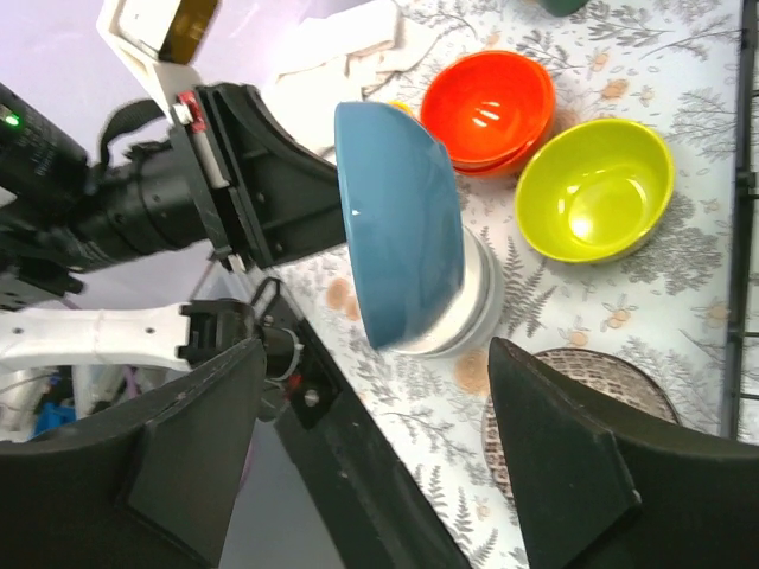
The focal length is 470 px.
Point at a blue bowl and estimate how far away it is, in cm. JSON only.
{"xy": [401, 216], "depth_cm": 16.6}
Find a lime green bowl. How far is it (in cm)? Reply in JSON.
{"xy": [594, 192], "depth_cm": 37.9}
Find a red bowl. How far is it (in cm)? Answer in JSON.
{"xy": [489, 103], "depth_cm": 42.7}
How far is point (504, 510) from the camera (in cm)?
37.1
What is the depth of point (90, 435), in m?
0.072
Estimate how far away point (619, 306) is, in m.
0.354
